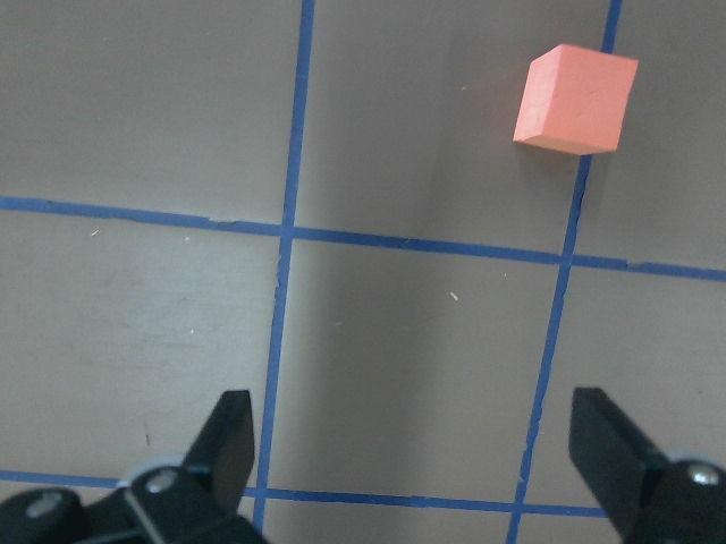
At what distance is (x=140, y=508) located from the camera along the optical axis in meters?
0.092

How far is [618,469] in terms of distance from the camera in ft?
0.375

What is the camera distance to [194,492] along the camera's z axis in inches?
3.85

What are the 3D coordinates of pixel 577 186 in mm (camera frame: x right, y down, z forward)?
(174, -71, 449)

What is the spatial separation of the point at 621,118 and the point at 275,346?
0.324 metres

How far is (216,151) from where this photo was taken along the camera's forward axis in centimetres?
42.5

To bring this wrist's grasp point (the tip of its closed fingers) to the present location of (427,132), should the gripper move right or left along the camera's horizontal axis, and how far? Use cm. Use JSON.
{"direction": "right", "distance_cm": 3.3}

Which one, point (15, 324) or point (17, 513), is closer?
point (17, 513)

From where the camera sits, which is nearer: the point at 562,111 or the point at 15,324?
the point at 562,111

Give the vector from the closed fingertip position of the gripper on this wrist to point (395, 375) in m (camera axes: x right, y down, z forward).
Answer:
(0.009, 0.055, 0.311)

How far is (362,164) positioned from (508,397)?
245 millimetres

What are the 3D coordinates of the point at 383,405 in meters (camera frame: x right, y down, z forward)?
(0.010, 0.121, 0.475)

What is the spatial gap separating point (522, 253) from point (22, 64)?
42.5 centimetres

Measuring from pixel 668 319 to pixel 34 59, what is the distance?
0.568m

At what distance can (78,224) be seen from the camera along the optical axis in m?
0.429

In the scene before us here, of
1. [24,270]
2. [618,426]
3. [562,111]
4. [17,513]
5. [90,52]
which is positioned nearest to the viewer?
[17,513]

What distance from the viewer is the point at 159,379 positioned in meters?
0.457

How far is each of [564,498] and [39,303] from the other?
1.643 ft

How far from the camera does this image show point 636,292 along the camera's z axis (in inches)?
18.49

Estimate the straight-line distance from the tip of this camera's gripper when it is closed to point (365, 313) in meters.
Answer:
0.299

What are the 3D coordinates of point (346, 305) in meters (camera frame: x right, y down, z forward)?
(-0.022, 0.030, 0.455)

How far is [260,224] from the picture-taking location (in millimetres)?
438

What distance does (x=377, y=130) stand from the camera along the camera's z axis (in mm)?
430

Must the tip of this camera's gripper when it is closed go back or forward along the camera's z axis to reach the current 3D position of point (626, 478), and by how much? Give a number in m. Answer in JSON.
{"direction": "back", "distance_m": 0.048}

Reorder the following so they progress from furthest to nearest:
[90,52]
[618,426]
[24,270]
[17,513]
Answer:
[24,270], [90,52], [618,426], [17,513]

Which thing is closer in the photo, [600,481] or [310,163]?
[600,481]

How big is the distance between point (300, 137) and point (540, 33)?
0.210 metres
